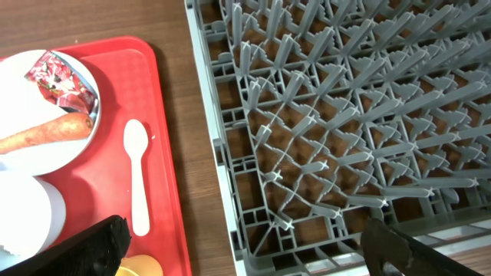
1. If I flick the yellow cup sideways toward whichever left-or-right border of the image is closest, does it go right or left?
left
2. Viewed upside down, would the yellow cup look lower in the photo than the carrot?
no
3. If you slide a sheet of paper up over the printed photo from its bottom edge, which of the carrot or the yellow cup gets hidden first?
the yellow cup
